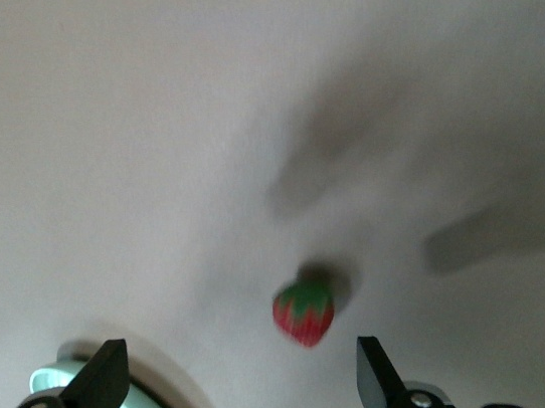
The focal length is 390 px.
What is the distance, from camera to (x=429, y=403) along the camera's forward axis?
0.333 feet

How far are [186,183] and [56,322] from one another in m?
0.219

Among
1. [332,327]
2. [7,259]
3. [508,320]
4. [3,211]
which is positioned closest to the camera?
[508,320]

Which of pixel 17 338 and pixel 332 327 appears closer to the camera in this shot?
pixel 332 327

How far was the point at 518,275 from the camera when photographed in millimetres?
153

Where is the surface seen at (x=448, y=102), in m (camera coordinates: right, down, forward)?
(0.061, -0.035, 0.134)

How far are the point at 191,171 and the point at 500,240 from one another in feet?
0.453

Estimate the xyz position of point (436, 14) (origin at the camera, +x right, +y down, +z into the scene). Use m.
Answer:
(0.053, -0.061, 0.124)

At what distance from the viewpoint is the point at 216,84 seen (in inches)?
6.50

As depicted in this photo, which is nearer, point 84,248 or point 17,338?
point 84,248

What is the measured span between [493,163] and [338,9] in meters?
0.077

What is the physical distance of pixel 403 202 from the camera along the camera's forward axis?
157 mm

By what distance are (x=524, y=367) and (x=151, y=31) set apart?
21.9cm

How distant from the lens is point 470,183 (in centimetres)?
14.4

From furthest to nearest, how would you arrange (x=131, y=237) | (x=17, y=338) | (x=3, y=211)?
(x=17, y=338) > (x=3, y=211) > (x=131, y=237)

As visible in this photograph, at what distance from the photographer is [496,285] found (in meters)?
0.159

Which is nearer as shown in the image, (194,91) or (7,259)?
(194,91)

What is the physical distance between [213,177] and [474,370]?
0.154 metres

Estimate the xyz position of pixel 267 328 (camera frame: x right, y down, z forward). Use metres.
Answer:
(-0.003, 0.072, 0.225)

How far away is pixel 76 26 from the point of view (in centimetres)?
17.8

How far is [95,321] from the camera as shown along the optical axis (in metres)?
0.299

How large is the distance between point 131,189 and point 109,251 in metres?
0.060

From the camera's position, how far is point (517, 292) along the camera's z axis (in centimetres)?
15.7
